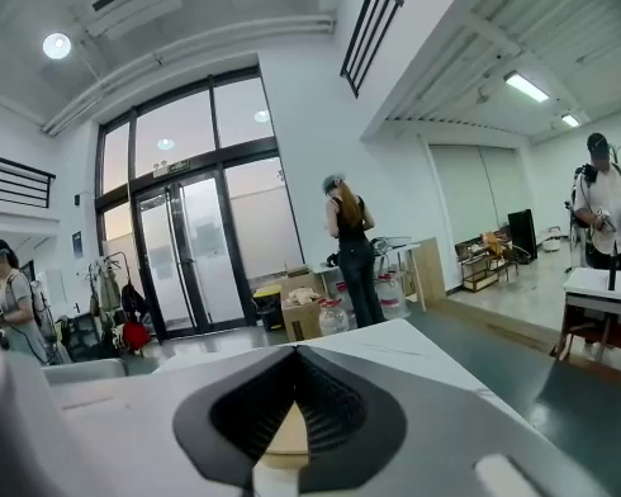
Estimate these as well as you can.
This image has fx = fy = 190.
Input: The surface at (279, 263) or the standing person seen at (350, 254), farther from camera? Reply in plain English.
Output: The surface at (279, 263).
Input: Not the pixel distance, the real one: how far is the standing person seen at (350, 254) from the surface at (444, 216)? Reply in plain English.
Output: Approximately 2.3 m.
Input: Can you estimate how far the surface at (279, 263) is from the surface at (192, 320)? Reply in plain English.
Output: Estimated: 1.7 m.
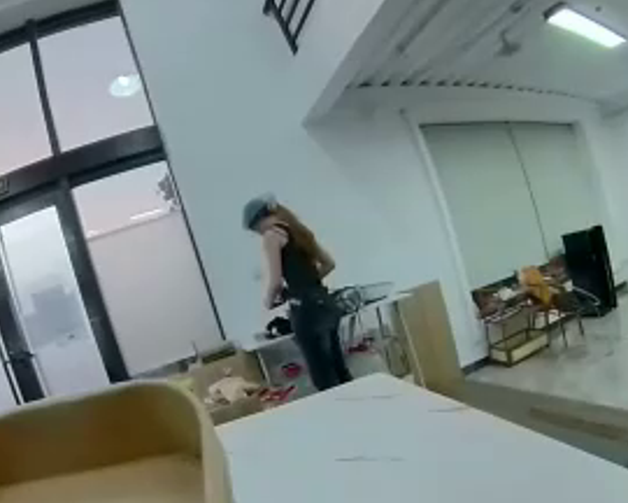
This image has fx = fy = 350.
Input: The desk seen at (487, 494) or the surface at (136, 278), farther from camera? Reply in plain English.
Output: The surface at (136, 278).
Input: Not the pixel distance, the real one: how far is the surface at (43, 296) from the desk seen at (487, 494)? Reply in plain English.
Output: Approximately 3.3 m.
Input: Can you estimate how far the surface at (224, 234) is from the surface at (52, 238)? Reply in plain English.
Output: Estimated: 1.5 m.
